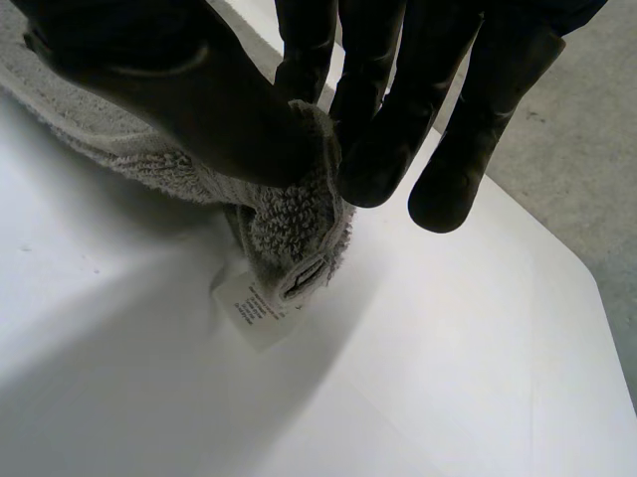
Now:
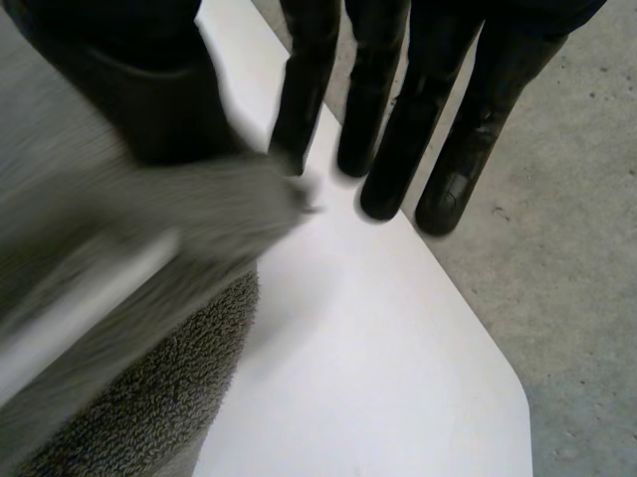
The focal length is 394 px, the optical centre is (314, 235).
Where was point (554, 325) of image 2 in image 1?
[605, 205]
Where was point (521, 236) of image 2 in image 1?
[558, 133]
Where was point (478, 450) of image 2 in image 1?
[557, 299]
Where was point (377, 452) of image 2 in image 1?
[481, 286]
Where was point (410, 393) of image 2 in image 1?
[493, 257]
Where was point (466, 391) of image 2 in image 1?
[537, 262]
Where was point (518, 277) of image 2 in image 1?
[562, 171]
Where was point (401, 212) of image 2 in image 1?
hidden
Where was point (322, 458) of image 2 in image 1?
[446, 284]
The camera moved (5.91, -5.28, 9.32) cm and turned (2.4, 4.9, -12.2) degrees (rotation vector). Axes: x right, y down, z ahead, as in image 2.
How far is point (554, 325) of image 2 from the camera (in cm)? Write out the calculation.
Match in image 1: (605, 205)
Lens distortion: small
With the camera's turn undone = (605, 205) rotated by (-2.4, -4.9, 12.2) degrees = (554, 278)
Disparity in y = 278 - 325 = -47 px
Pixels from centre = 278 - 235 = 43 px
Depth = (focal length × move down - pixels from centre × move ahead) / disparity = (394 × (-5.28) - 43 × 9.32) / (-47) = (-2080.32 - 400.76) / (-47) = -2481.08 / (-47) = 52.8 cm
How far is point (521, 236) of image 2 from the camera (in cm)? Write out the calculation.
Match in image 1: (558, 133)
Lens distortion: small
With the camera's turn undone = (558, 133) rotated by (-2.4, -4.9, 12.2) degrees = (525, 202)
Disparity in y = 202 - 236 = -34 px
Pixels from centre = 202 - 235 = -33 px
Depth = (focal length × move down - pixels from centre × move ahead) / disparity = (394 × (-5.28) - (-33) × 9.32) / (-34) = (-2080.32 - (-307.56)) / (-34) = -1772.76 / (-34) = 52.1 cm
